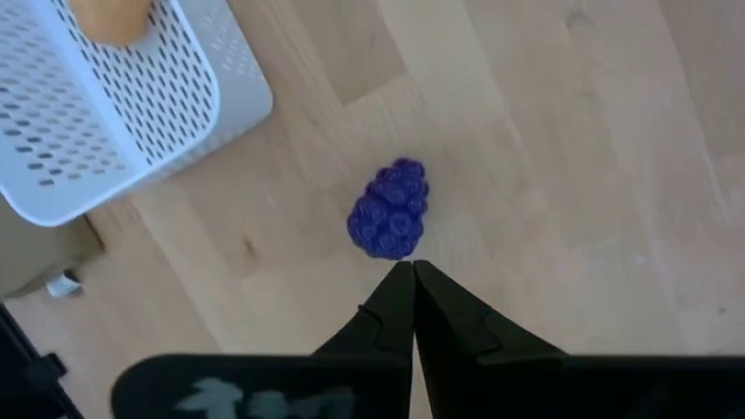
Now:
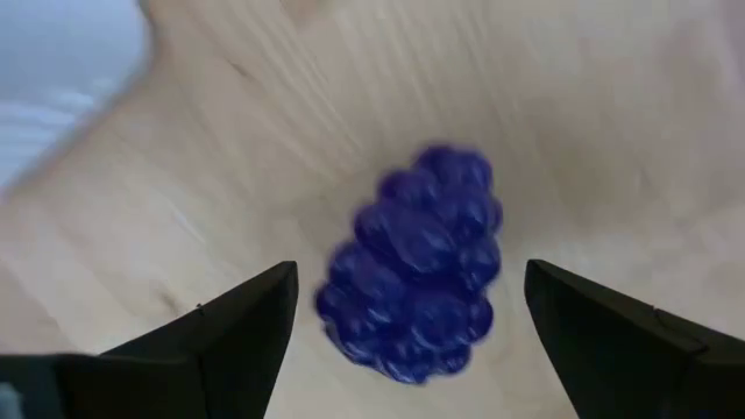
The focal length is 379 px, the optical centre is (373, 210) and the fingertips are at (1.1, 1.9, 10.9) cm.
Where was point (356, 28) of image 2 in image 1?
[369, 106]
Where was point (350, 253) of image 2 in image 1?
[364, 200]
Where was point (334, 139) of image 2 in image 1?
[355, 155]
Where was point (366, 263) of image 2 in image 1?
[371, 204]
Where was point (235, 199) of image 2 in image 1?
[299, 183]
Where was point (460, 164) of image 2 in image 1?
[411, 165]
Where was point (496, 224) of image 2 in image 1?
[425, 192]
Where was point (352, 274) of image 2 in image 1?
[365, 207]
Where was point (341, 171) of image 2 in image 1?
[357, 171]
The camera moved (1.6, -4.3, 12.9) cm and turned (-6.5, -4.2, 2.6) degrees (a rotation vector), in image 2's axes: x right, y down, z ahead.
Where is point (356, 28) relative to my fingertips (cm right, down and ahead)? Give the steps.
Match in image 1: (369, 106)
Lens distortion: small
Without the rotation = (369, 106) rotated by (6.5, 4.2, -2.6) degrees = (391, 58)
Disparity in x = 391 − 356 = 35 px
Pixels from centre = 391 − 373 = 18 px
Depth = (focal length × move right − pixels from centre × move ahead) / disparity = (379 × 1.6 − 18 × 12.9) / 35 = (606.4 − 232.2) / 35 = 374.2 / 35 = 10.7 cm
Right of the camera = (x − centre x) × depth / focal length = (356 − 373) × 10.7 / 379 = -0.5 cm
Down from the camera = (y − centre y) × depth / focal length = (28 − 210) × 10.7 / 379 = -5.1 cm
From the fingertips = (right, down, depth) − fingertips = (-0.5, -5.1, 10.7) − (1.1, 1.9, 10.9) = (-1.6, -7.0, -0.2) cm
Between the fingers? no
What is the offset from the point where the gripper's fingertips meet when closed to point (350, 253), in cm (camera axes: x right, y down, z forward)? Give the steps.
Match in image 1: (364, 200)
Lens distortion: small
Without the rotation = (364, 200) rotated by (6.5, 4.2, -2.6) degrees = (390, 156)
Disparity in y = 156 − 253 = -97 px
Pixels from centre = 156 − 210 = -54 px
Depth = (focal length × move down − pixels from centre × move ahead) / disparity = (379 × (-4.3) − (-54) × 12.9) / (-97) = (-1629.7 − (-696.6)) / (-97) = -933.1 / (-97) = 9.6 cm
Right of the camera = (x − centre x) × depth / focal length = (350 − 373) × 9.6 / 379 = -0.6 cm
Down from the camera = (y − centre y) × depth / focal length = (253 − 210) × 9.6 / 379 = 1.1 cm
From the fingertips = (right, down, depth) − fingertips = (-0.6, 1.1, 9.6) − (1.1, 1.9, 10.9) = (-1.7, -0.8, -1.3) cm
Between the fingers? maybe
